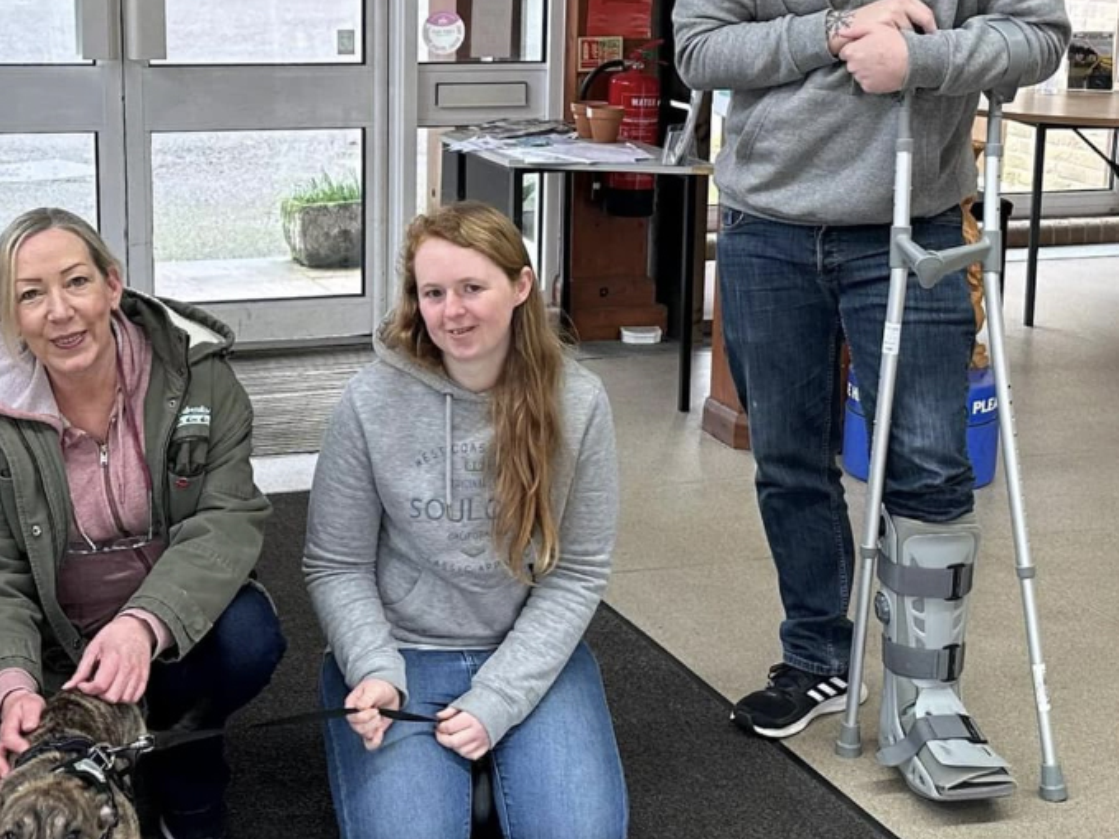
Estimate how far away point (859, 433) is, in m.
4.31
